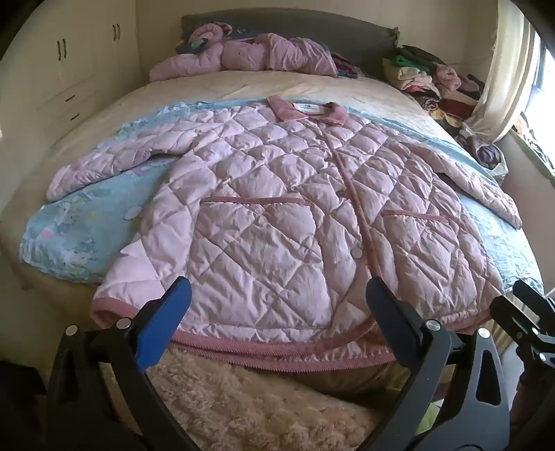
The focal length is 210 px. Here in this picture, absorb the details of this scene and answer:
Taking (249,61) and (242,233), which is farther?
(249,61)

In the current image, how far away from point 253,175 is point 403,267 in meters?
0.237

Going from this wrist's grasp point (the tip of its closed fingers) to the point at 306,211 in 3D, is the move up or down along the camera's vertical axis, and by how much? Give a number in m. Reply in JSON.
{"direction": "up", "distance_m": 0.046}

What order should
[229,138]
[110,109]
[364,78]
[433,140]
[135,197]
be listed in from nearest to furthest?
[135,197] < [229,138] < [433,140] < [110,109] < [364,78]

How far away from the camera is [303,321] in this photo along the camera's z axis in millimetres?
184

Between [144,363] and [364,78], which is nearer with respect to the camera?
[144,363]

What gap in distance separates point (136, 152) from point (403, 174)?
534 mm

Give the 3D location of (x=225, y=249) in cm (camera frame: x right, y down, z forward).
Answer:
(-5.5, 3.0, 22.0)

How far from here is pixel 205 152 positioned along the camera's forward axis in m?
0.348

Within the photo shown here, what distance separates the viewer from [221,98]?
0.709 meters

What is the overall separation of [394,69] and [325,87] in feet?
3.374

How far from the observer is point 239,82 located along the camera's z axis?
92.0 cm

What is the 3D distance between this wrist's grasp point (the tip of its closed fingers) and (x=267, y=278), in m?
0.077

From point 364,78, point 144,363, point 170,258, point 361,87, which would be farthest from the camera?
point 364,78

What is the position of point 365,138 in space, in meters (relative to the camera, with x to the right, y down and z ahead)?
(0.215, -0.202, 0.461)

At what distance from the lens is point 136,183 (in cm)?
33.1

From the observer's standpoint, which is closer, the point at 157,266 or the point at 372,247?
the point at 157,266

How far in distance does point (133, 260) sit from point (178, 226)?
0.070 metres

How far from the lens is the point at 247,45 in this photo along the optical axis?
1093 millimetres

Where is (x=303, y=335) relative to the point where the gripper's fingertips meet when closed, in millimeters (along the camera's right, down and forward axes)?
(24, 71, 48)

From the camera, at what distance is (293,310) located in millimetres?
187

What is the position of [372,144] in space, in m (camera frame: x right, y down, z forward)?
(0.223, -0.179, 0.442)

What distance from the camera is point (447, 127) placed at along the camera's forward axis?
1.235 m

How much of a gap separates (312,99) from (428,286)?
29.92 inches

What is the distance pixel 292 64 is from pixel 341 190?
129.3cm

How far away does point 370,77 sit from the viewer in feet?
4.797

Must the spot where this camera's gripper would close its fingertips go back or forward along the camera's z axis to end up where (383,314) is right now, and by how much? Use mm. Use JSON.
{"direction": "back", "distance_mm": 46}
